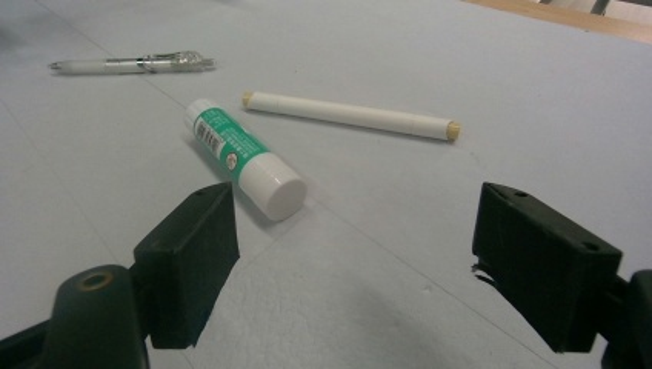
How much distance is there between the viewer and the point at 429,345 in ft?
0.430

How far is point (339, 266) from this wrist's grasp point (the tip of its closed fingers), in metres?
0.054

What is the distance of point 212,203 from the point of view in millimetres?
83

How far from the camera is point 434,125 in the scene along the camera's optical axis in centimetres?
20.3

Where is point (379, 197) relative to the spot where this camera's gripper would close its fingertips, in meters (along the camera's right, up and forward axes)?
(0.020, -0.001, 0.069)

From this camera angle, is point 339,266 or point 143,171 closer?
point 339,266

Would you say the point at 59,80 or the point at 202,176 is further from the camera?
the point at 59,80

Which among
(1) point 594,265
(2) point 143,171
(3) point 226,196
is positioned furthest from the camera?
(2) point 143,171

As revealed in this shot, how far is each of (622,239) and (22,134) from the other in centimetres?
37.0

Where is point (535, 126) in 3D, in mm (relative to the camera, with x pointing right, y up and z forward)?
(136, 37, 214)

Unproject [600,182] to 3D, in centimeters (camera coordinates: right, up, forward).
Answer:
(15.0, 0.1, 18.1)

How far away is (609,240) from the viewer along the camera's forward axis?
0.157 meters

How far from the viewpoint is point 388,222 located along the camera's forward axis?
0.560 feet

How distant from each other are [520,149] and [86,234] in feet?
0.819

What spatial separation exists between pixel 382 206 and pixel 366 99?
99 millimetres

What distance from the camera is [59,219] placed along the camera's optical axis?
183 mm

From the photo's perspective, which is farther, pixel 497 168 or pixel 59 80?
pixel 59 80

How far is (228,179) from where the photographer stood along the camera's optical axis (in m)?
0.197

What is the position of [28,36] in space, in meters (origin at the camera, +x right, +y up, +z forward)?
(-0.312, 0.155, 0.349)

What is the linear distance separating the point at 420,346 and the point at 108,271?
0.114 m

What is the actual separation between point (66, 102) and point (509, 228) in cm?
31.7

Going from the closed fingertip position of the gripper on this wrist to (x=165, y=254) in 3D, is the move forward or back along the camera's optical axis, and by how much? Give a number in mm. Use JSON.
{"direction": "back", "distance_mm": 49}

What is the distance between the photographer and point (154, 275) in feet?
0.213

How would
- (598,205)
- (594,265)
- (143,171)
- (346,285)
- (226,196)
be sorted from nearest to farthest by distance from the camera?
(594,265) → (226,196) → (346,285) → (598,205) → (143,171)

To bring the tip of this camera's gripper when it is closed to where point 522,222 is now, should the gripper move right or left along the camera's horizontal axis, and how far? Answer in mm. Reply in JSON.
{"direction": "right", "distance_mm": 37}

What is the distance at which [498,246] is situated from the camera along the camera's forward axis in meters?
0.085
